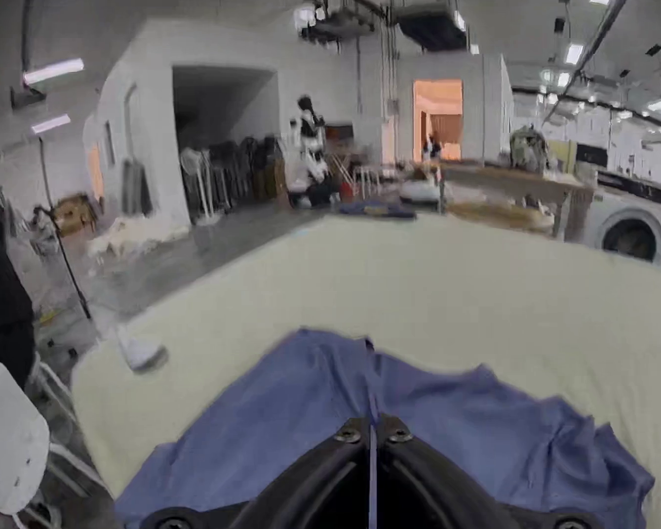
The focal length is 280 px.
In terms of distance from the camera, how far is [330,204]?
384.5 cm

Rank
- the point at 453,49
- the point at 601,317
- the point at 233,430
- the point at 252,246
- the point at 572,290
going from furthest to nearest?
the point at 453,49, the point at 252,246, the point at 572,290, the point at 601,317, the point at 233,430

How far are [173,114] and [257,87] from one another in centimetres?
202.0

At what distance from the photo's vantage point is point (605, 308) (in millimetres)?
390

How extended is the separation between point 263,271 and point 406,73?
6.82m

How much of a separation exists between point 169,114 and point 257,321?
12.816ft

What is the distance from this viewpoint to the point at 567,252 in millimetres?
669

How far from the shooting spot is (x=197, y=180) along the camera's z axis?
3.69 m

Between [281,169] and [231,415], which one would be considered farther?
[281,169]

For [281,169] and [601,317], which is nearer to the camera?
[601,317]

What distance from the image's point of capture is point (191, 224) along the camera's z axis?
3.80 metres

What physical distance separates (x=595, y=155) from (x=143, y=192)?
9.66m

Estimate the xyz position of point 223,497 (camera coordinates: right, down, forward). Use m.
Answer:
(-0.110, 0.211, 0.191)

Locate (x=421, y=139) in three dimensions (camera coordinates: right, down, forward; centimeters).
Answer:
(205.0, -300.1, 603.0)

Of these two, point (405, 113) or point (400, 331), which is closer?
point (400, 331)

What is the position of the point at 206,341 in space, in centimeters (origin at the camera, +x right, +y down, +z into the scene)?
(-20.1, 11.7, 41.6)

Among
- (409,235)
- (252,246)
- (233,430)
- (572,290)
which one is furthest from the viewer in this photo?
(252,246)

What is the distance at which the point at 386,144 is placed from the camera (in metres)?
5.84

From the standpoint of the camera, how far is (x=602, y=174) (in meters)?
0.88

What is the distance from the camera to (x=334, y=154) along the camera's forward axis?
4.49 metres

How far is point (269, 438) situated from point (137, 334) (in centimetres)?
35.0

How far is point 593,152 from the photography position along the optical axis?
188.93 inches

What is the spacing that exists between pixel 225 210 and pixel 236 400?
4524 mm
